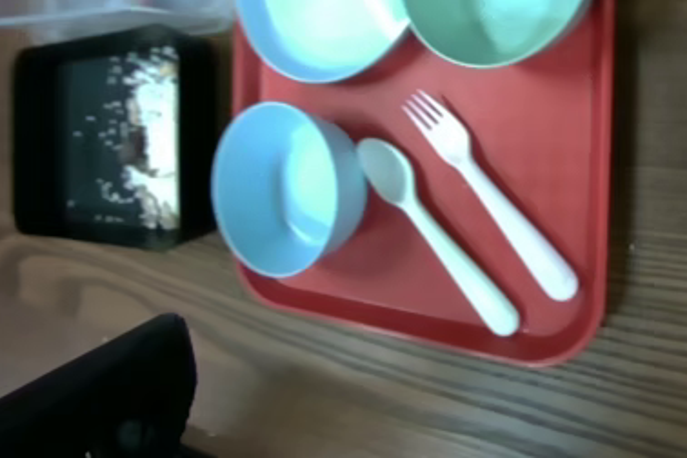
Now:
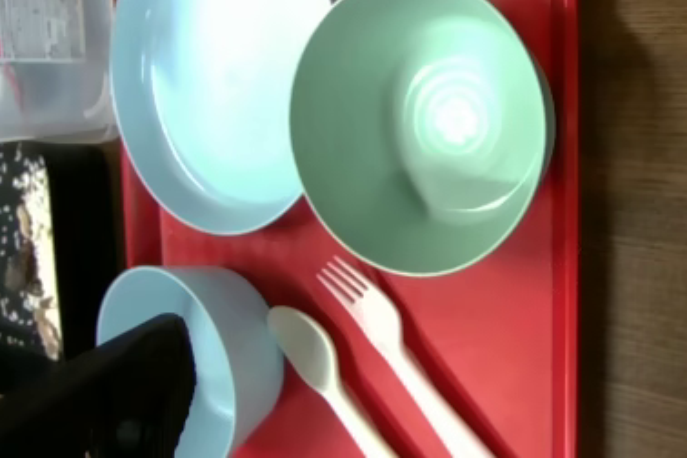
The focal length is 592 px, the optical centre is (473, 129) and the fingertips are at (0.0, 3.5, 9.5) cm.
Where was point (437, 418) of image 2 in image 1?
[497, 209]
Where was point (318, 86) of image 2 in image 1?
out of view
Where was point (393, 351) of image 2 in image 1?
[463, 161]
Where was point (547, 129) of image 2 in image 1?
out of view
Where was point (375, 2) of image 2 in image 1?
out of view
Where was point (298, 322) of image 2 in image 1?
[382, 150]
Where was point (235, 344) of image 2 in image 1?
[338, 162]
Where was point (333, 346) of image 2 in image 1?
[411, 166]
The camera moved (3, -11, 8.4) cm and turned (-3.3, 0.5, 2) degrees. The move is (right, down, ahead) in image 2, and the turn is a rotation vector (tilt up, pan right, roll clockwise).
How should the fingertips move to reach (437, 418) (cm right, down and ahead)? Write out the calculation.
Same point in image 1: (497, 209)
Lens distortion: small
With the camera's turn undone = (497, 209) rotated by (3.3, -0.5, -2) degrees = (494, 174)
Shift in y = 174 - 418 = -244 px
Pixels from centre = 174 - 129 = 45 px
Depth = (focal length · move down - pixels from centre · move ahead) / shift = (592 · (-11) - 45 · 8.4) / (-244) = (-6512 - 378) / (-244) = -6890 / (-244) = 28.2 cm
Right of the camera = (x - centre x) · depth / focal length = (437 - 473) · 28.2 / 592 = -1.7 cm
Down from the camera = (y - centre y) · depth / focal length = (418 - 129) · 28.2 / 592 = 13.8 cm
From the fingertips = (right, down, depth) - fingertips = (-1.7, 13.8, 28.2) - (0.0, 3.5, 9.5) = (-1.7, 10.3, 18.7) cm
Would the fingertips close on that exact spot? no
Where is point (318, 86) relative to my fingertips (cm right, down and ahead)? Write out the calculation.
Same point in image 1: out of view, so can't triangulate
Depth by eye ≈ 26.2 cm
Right of the camera = (x - centre x) · depth / focal length = (318 - 473) · 26.2 / 592 = -6.9 cm
Down from the camera = (y - centre y) · depth / focal length = (86 - 129) · 26.2 / 592 = -1.9 cm
From the fingertips = (right, down, depth) - fingertips = (-6.9, -1.9, 26.2) - (0.0, 3.5, 9.5) = (-6.9, -5.4, 16.7) cm
Would the fingertips close on that exact spot? no
